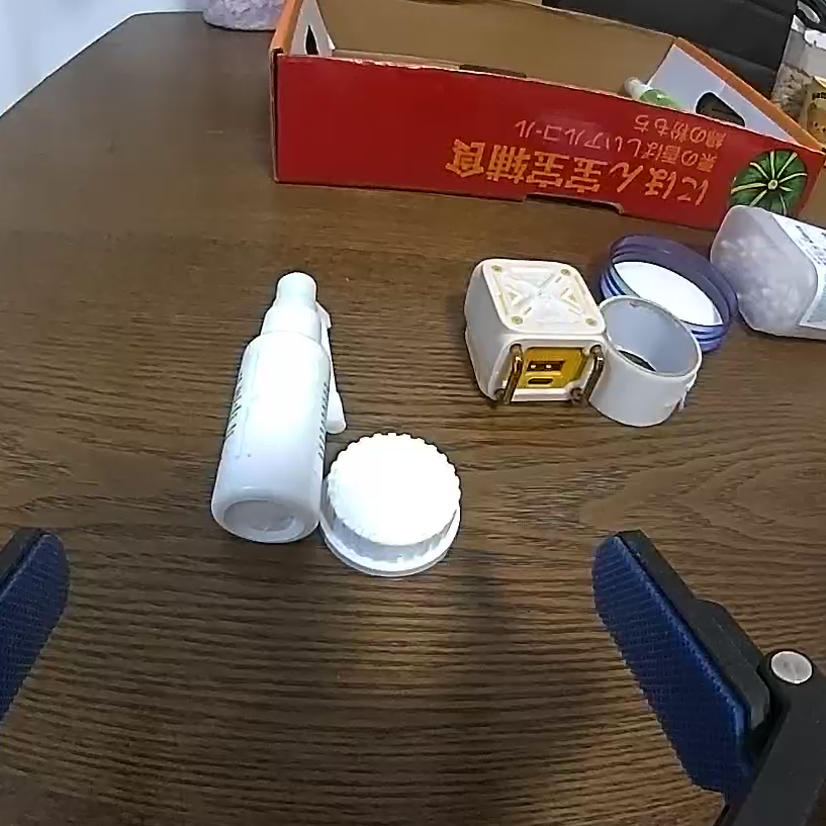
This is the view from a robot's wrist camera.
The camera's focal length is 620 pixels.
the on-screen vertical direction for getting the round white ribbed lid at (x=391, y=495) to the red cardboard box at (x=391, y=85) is up
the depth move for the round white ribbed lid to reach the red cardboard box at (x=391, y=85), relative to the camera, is farther
